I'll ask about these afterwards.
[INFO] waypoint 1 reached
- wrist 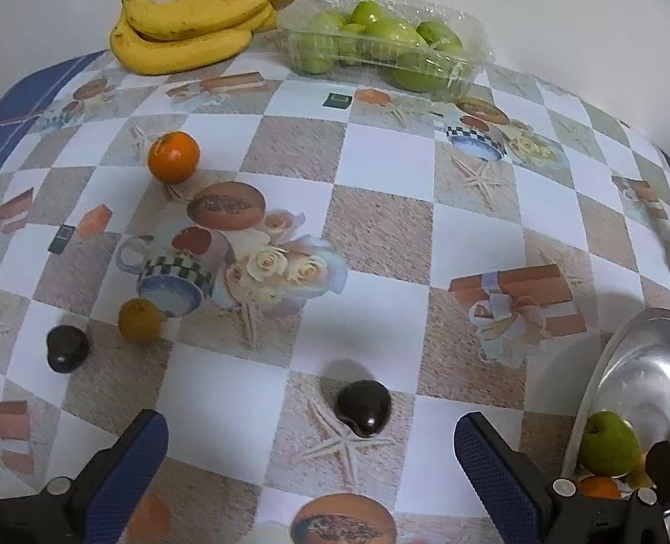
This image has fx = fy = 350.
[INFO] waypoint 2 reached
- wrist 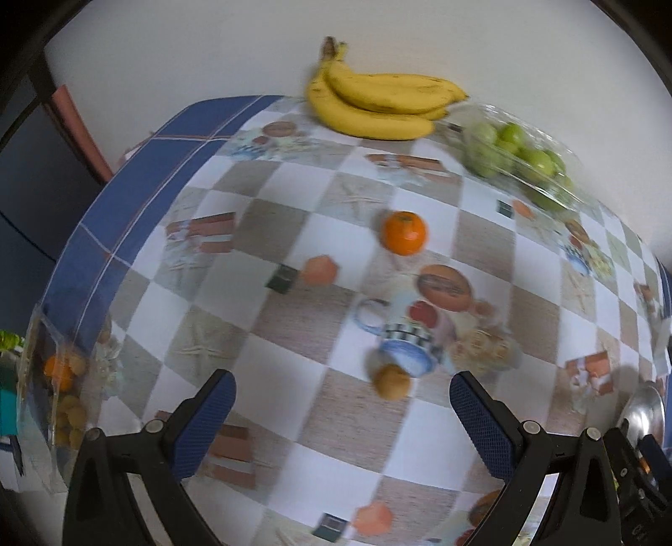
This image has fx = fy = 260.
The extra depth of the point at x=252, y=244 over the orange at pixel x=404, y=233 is 1.4 inches.
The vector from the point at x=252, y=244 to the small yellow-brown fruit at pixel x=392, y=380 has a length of 6.6 inches.
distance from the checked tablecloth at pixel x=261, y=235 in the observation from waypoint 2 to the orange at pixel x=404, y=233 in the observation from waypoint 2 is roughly 5.1 inches
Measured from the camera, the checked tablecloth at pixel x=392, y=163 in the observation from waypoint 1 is 9.2 inches away.
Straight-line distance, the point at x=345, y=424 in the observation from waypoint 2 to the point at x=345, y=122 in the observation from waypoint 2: 12.6 inches.
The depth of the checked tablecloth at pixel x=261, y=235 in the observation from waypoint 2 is 9.0 inches.
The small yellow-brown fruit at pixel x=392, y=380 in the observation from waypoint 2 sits 6.2 inches from the camera.
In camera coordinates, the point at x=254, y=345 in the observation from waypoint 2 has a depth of 7.5 inches.
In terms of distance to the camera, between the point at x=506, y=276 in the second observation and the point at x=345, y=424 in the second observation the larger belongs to the point at x=506, y=276 in the second observation.
